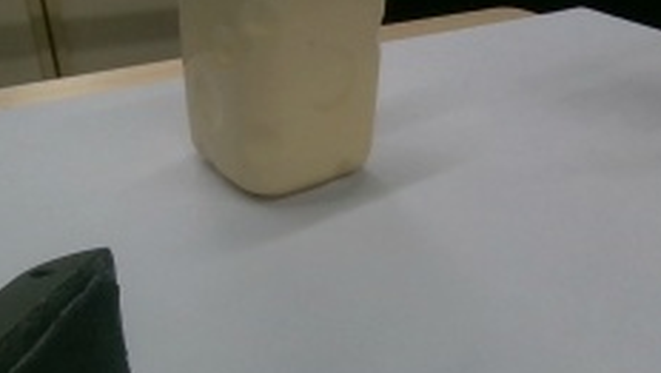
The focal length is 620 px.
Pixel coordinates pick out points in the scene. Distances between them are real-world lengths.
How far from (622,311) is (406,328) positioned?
0.306ft

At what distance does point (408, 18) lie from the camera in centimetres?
152.1

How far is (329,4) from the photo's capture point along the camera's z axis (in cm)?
27.8

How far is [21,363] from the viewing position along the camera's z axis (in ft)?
0.221

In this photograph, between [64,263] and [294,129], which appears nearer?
[64,263]

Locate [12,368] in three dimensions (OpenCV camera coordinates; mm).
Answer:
(-34, 20, 66)

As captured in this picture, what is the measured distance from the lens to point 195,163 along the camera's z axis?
0.349 m

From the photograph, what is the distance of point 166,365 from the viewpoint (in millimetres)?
216

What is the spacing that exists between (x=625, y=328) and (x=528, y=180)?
0.122 metres

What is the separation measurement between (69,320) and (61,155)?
0.986ft

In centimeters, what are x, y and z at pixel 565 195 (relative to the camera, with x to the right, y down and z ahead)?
(12.8, 0.5, 33.3)

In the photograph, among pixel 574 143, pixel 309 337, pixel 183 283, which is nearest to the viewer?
pixel 309 337

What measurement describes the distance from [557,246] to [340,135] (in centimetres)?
11.9

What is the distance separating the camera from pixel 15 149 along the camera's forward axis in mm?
354

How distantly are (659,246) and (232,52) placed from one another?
8.72 inches

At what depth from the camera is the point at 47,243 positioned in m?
0.278

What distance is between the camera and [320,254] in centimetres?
27.8

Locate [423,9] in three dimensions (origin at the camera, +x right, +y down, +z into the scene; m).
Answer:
(0.226, -0.427, 1.529)

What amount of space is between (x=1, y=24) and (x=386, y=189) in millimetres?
1286

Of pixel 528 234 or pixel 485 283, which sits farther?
pixel 528 234

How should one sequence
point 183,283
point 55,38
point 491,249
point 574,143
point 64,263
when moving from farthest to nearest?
point 55,38, point 574,143, point 491,249, point 183,283, point 64,263

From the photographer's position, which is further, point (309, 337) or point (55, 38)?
point (55, 38)

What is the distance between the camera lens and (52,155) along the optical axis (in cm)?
35.1
